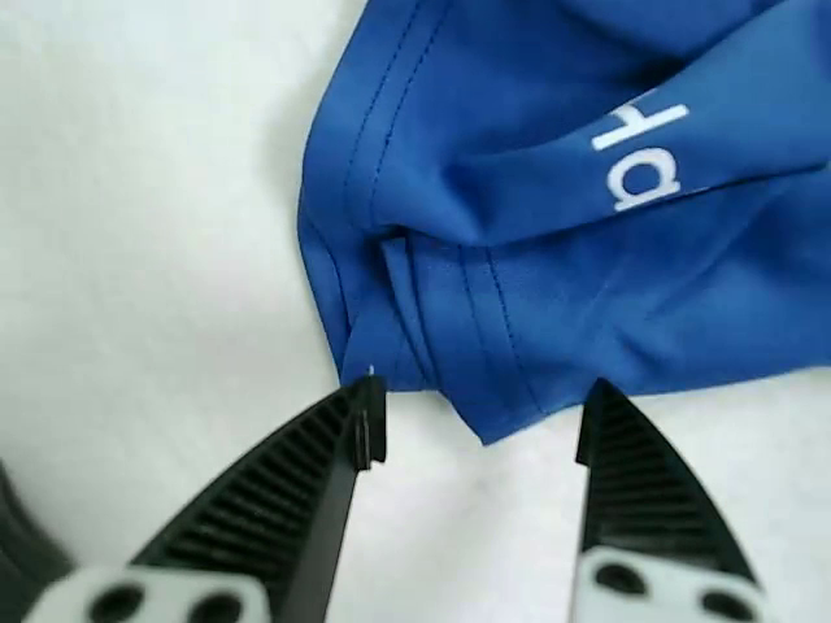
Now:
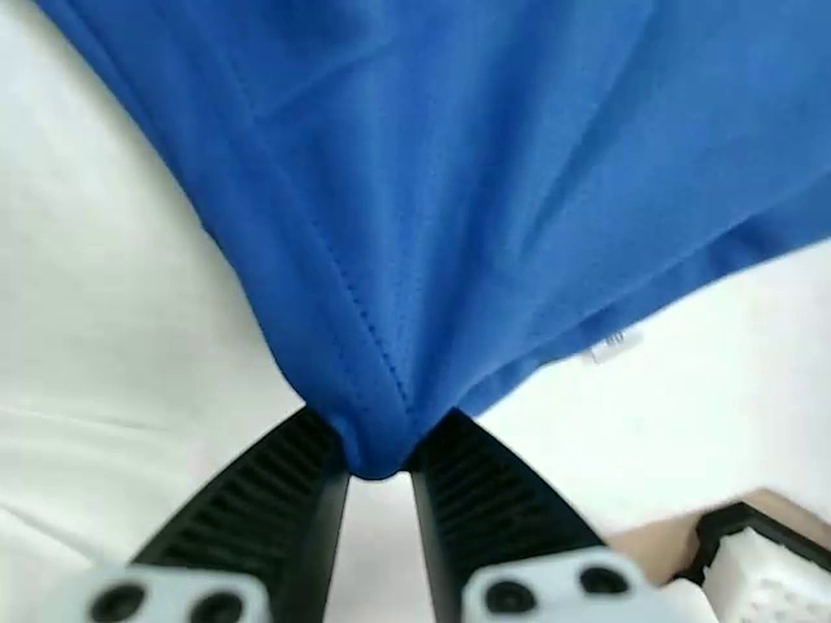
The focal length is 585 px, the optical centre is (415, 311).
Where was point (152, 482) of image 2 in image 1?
out of view
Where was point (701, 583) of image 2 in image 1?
out of view
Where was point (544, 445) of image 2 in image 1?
out of view
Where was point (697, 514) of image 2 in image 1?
out of view
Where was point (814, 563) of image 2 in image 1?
out of view
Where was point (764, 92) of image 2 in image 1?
out of view
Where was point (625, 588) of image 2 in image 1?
on the gripper
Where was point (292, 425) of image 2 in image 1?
on the gripper
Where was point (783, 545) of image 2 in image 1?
out of view
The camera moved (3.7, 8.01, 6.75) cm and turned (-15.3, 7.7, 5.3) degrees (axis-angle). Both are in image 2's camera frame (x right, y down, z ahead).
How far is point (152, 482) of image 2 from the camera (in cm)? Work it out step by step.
In image 1: out of view, so can't triangulate
Depth by eye ≈ 17.1 cm
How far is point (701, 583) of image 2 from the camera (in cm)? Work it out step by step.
In image 1: out of view, so can't triangulate
Depth by eye ≈ 19.4 cm
